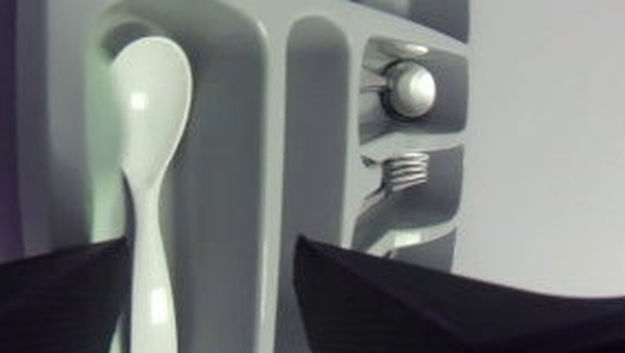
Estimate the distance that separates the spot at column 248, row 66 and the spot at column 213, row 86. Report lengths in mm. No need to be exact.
About 13 mm
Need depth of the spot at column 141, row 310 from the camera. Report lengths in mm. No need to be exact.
About 151 mm
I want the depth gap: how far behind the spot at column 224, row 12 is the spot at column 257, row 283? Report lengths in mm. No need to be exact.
About 28 mm
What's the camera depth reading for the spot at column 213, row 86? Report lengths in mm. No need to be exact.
About 144 mm
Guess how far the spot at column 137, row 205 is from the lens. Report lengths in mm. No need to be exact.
About 145 mm
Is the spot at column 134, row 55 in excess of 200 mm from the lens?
No
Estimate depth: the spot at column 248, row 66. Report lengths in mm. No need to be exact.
About 138 mm
